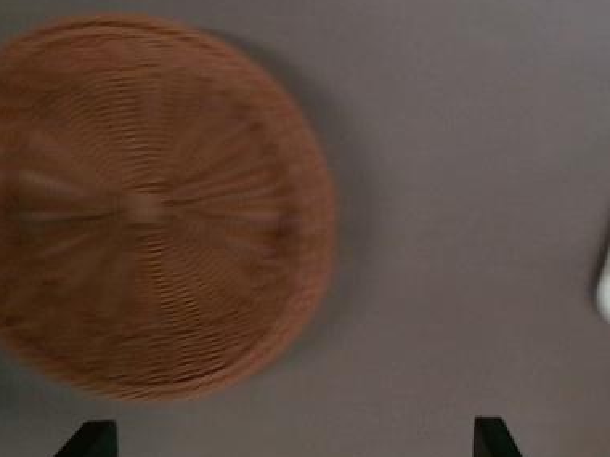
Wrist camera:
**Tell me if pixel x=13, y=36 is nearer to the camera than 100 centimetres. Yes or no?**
Yes.

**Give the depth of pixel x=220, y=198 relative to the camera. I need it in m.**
About 0.489 metres from the camera.

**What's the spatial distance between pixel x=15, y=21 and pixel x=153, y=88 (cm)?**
Best guess: 12.0 centimetres.

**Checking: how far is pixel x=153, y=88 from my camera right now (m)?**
Somewhere near 0.471 metres.

